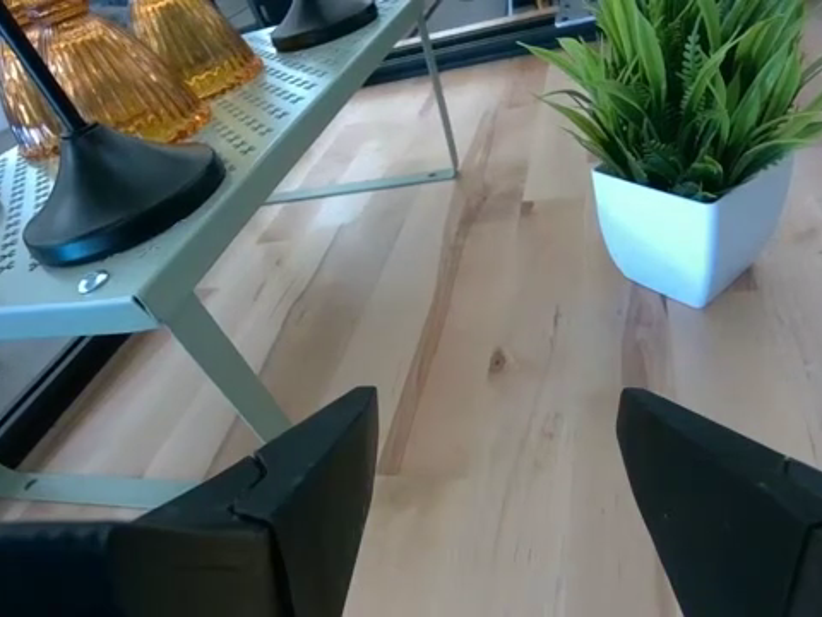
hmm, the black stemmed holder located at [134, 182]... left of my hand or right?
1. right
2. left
2. left
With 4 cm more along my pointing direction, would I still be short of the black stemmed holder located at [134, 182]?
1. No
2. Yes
2. Yes
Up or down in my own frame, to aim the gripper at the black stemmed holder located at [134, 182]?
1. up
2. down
1. up
